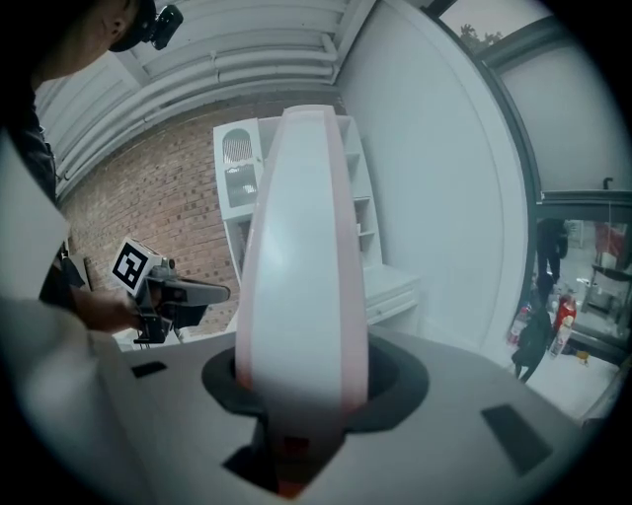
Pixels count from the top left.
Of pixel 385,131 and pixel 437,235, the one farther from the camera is pixel 385,131.
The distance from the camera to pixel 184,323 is 20 cm.
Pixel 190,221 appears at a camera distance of 100 cm.
